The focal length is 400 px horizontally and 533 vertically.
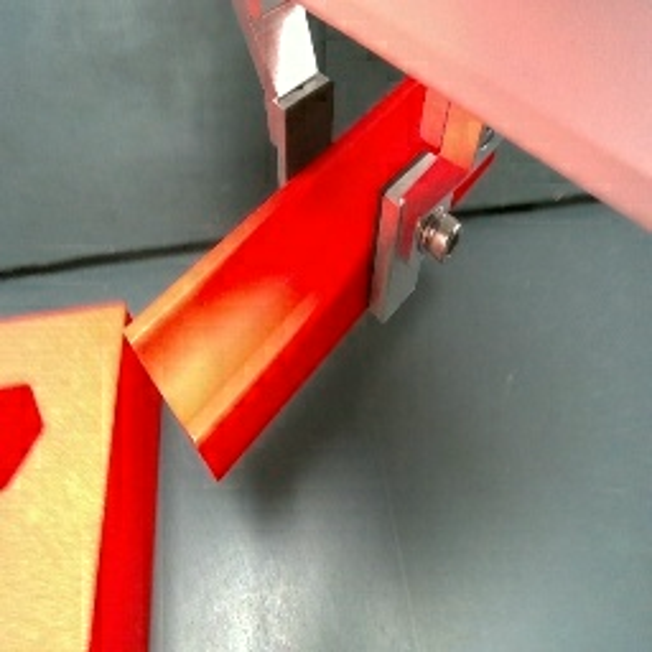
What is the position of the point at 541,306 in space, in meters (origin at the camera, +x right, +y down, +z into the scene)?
(0.129, -0.010, 0.230)

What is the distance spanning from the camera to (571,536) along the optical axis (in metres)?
0.18

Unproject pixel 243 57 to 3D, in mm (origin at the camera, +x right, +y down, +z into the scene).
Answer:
(-43, -116, 225)

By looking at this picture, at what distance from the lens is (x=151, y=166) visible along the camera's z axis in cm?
23.2

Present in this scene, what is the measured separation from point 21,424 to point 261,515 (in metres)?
0.10

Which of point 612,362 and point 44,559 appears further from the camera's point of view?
point 612,362

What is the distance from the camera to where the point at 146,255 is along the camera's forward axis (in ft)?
0.81

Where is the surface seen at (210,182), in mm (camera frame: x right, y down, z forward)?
(-64, -66, 237)

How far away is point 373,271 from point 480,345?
0.12 metres

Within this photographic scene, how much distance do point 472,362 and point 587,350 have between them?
6.5 cm

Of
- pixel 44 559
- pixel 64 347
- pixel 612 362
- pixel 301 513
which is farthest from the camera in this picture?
pixel 612 362

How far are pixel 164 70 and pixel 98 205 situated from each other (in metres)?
0.07

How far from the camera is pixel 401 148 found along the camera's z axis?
0.15m

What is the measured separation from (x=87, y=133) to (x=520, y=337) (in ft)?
0.85

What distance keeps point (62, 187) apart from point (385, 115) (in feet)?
0.63

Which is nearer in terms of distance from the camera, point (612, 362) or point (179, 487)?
point (179, 487)

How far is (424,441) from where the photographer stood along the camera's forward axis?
19.6cm

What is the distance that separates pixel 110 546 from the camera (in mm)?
137

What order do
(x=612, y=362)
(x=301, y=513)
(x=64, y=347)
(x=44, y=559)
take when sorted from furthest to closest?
(x=612, y=362) > (x=301, y=513) > (x=64, y=347) > (x=44, y=559)

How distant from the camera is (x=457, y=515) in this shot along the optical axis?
18.1 centimetres

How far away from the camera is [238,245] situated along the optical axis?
119mm

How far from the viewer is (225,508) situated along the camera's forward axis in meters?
0.18

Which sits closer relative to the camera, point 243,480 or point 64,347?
point 64,347
